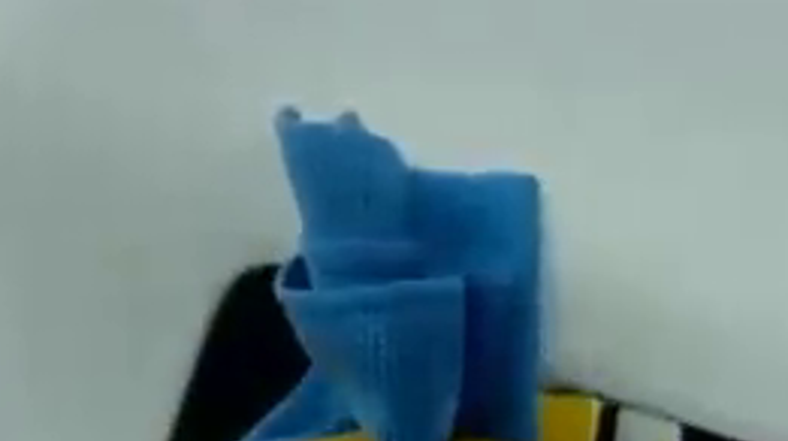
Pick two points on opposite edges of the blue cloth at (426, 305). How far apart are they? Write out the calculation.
Physical span ≈ 4.4 cm
Opposite edges: (278, 292), (540, 316)
Apparent span = sqrt((540 - 278)^2 + (316 - 292)^2) = 263 px
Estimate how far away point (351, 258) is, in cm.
10.0
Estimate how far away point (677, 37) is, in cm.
13.8
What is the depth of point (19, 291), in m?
0.183
